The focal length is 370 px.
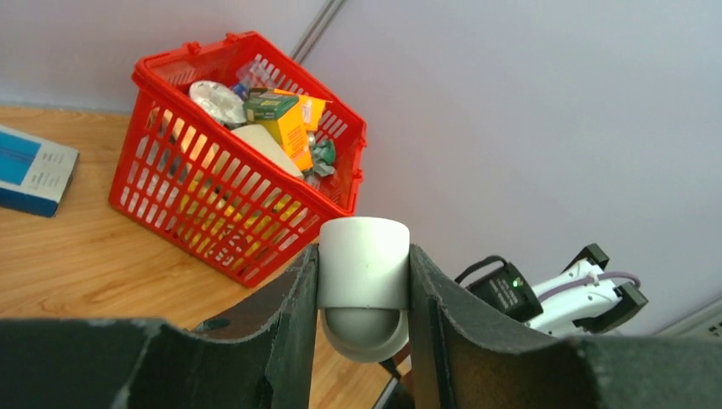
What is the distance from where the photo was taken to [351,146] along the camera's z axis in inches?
31.35

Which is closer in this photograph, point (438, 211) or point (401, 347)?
point (401, 347)

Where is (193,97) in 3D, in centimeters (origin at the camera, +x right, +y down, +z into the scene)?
(-26.5, -16.8, 55.7)

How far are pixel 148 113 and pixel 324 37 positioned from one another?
602 millimetres

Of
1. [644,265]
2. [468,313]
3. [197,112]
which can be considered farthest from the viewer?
[644,265]

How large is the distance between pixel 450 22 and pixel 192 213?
661 millimetres

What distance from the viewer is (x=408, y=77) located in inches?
33.89

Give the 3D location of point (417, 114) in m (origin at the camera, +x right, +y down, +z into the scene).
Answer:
(0.117, -0.219, 0.864)

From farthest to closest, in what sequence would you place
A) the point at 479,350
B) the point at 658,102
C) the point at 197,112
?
the point at 658,102, the point at 197,112, the point at 479,350

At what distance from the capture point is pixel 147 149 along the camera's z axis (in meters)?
0.474

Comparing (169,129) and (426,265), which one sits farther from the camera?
(169,129)

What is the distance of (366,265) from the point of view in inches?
4.84

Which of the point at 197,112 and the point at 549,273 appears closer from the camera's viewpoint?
the point at 197,112

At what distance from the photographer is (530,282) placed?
814 mm

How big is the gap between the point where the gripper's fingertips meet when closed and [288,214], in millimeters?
388

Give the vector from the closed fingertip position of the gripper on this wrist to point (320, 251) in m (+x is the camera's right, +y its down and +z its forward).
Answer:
(-0.016, -0.002, -0.016)

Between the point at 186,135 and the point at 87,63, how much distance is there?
31.9 cm

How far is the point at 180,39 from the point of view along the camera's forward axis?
27.36 inches

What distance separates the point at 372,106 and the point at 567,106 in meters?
0.429

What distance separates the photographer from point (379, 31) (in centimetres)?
87.3

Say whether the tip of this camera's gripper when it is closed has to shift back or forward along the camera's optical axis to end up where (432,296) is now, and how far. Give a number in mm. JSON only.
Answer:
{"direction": "back", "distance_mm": 56}

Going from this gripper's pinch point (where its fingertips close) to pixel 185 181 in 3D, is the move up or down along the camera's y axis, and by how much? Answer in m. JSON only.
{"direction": "up", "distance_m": 0.053}

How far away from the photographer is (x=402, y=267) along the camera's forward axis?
0.129 m

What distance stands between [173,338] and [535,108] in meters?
0.843

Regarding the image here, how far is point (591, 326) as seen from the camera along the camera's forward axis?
1.605 ft

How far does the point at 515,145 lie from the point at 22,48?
863 millimetres

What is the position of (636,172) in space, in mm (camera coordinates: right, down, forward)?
(521, -69, 706)
